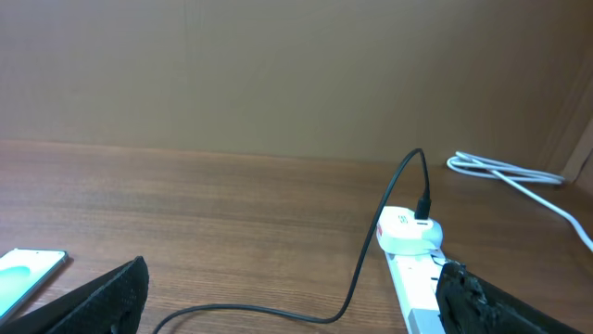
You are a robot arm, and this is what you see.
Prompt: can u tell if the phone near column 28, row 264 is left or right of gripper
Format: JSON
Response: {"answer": "left"}

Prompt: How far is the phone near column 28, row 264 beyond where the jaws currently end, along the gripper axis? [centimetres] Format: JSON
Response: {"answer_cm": 17.5}

